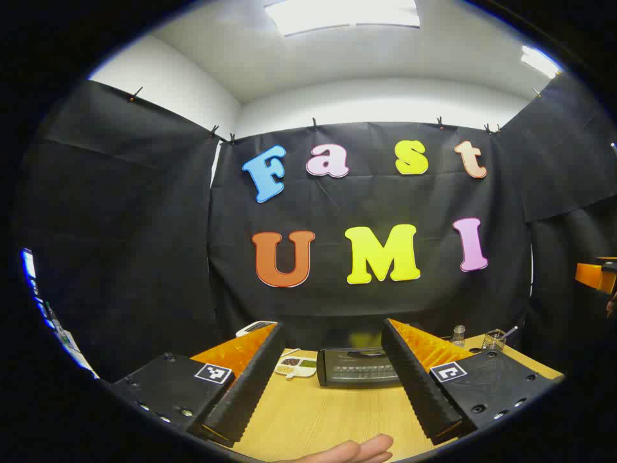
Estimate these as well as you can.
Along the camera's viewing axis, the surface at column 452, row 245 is 75.0 cm out.
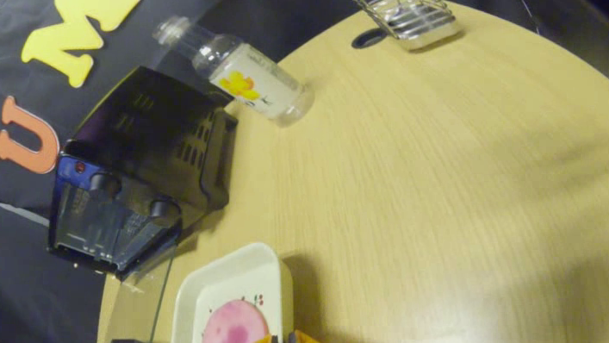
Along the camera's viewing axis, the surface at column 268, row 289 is 16.2 cm out.
